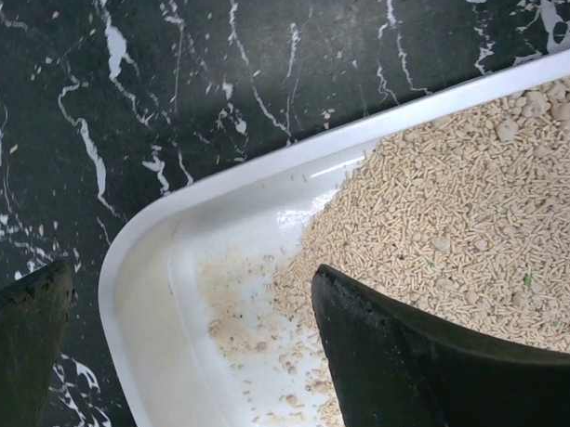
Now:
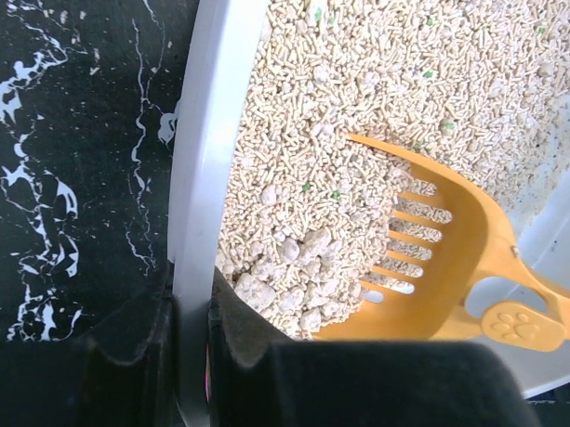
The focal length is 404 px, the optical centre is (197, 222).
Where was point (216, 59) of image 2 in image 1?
moved
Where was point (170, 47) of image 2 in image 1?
hidden
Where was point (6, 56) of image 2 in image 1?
[6, 270]
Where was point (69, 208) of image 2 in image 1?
[90, 383]
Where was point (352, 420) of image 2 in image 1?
on the gripper
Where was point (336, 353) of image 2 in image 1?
on the gripper
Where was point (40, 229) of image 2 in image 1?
[72, 404]
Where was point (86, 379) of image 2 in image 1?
on the gripper
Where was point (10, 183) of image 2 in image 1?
hidden
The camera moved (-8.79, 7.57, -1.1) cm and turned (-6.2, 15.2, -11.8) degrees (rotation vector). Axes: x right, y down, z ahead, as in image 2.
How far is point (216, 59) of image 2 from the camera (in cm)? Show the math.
Match in image 1: it moved, so can't triangulate
Estimated depth ≈ 7.5 cm
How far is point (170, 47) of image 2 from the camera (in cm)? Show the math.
Match in image 1: hidden, so can't triangulate
Estimated depth ≈ 25.4 cm
